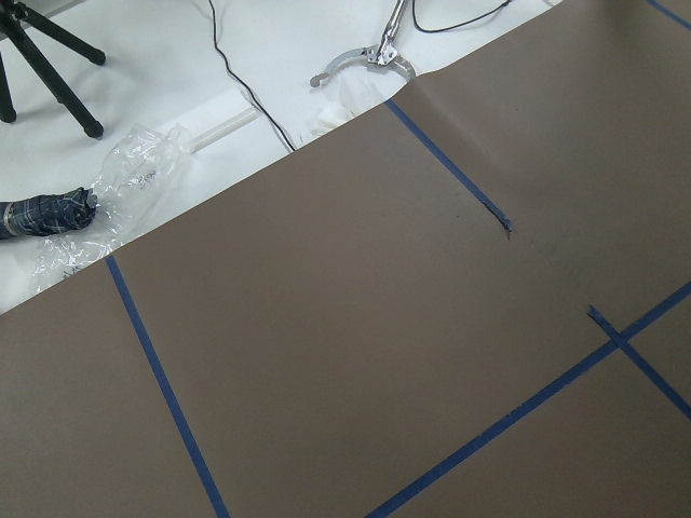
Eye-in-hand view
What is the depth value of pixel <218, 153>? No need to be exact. 787 mm
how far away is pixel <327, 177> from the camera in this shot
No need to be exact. 616 mm
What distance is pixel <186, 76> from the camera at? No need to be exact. 878 mm
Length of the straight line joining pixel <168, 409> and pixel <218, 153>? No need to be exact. 426 mm
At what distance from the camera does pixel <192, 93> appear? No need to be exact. 856 mm
